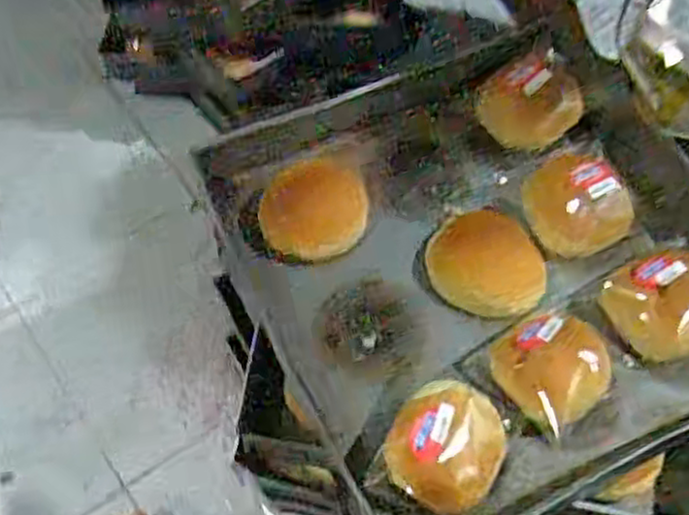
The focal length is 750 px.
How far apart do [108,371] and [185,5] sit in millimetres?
600

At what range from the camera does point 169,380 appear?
1.025 metres

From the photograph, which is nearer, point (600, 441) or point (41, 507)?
point (600, 441)

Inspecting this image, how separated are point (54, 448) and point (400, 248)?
22.37 inches

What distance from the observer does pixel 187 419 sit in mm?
1011

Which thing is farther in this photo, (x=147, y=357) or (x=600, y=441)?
(x=147, y=357)

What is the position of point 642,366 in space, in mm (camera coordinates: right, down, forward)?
(256, 94, 653)

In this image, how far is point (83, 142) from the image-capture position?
124.3cm

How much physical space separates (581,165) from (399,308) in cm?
23.3

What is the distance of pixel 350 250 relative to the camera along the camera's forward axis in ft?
2.275

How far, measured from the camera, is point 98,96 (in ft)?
4.178

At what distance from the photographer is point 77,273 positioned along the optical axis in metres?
1.107

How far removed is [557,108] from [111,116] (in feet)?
2.566

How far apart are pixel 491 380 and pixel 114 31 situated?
93.4cm

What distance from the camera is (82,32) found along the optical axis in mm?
1258

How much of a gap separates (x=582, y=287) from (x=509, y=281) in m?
0.063

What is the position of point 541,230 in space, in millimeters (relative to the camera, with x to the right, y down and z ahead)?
(186, -25, 719)

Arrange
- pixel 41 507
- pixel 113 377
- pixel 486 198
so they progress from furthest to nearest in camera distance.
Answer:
pixel 113 377 → pixel 41 507 → pixel 486 198

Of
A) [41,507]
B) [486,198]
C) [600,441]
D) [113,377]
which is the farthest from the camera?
[113,377]

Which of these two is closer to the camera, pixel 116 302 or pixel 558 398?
pixel 558 398

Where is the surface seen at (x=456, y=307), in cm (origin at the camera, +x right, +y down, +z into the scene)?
(10.1, 4.6, 68.2)

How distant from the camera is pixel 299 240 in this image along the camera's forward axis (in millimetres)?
682

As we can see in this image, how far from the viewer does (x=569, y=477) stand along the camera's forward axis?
637 millimetres
